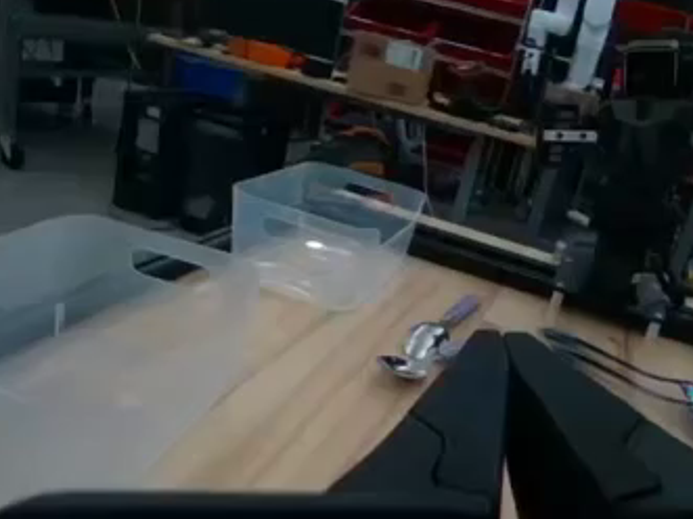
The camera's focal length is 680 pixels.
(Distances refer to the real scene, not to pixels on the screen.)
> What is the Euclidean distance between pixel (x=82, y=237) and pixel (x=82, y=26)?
Around 353.3 cm.
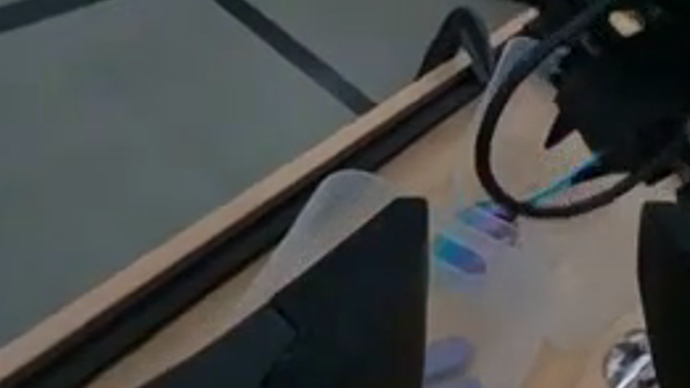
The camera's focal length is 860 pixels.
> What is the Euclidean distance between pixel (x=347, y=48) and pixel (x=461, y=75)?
Around 145.7 cm.
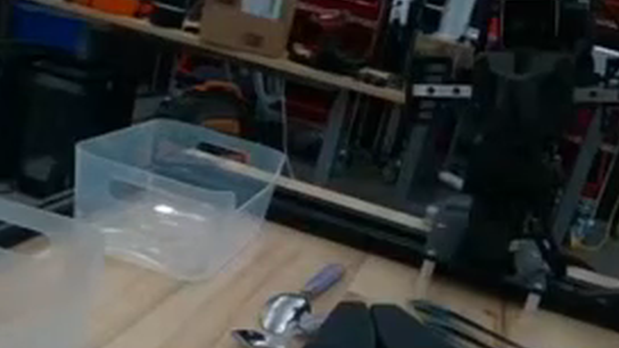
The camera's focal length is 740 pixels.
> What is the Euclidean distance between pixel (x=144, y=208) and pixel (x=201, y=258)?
Around 8.4 cm.
